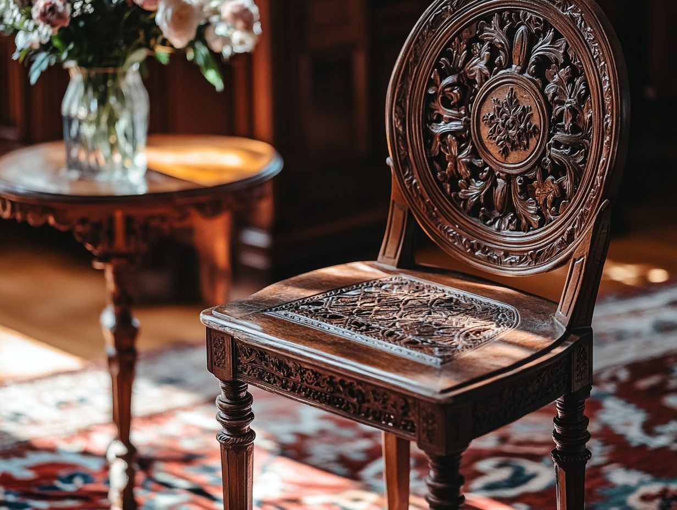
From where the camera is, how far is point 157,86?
12.2 feet

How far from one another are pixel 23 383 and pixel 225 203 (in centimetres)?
116

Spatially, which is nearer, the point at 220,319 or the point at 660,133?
the point at 220,319

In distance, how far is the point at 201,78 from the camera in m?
3.69

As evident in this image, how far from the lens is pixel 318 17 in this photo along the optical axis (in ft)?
12.3

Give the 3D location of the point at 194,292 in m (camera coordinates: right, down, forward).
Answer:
(-0.54, 0.14, 3.72)

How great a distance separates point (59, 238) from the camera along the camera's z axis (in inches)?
170

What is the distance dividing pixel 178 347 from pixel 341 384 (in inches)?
68.6

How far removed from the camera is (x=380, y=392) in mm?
1494

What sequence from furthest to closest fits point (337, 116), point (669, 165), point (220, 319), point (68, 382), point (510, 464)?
point (669, 165) → point (337, 116) → point (68, 382) → point (510, 464) → point (220, 319)

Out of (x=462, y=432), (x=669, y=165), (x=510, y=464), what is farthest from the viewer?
(x=669, y=165)

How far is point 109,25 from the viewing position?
207 cm

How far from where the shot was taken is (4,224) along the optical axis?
4602mm

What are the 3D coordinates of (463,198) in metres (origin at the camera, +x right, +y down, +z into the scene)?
(0.23, -0.10, 1.84)

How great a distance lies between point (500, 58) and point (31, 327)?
7.42ft

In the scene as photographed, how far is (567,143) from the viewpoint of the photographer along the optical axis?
1.65 m

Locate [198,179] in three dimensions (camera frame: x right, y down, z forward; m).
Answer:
(-0.31, -0.17, 2.19)

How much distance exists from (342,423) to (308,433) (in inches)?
4.3

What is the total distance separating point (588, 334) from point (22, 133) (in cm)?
317

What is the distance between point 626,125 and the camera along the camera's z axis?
1554 mm

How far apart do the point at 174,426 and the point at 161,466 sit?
0.74ft

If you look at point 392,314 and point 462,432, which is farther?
point 392,314

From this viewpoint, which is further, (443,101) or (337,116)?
(337,116)
